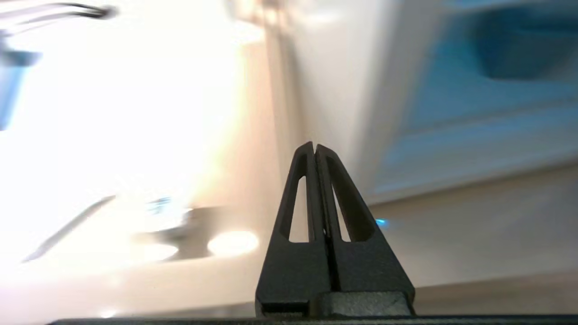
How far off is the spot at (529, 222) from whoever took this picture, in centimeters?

Roughly 35.8 cm from the viewpoint.

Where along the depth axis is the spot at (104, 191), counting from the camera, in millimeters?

Somewhere near 412 mm.

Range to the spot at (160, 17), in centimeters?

Somewhere near 62.8 cm.

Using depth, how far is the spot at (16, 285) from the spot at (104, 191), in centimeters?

roughly 14.1 cm

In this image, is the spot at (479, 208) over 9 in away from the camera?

Yes.

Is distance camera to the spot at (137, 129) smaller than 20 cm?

No.

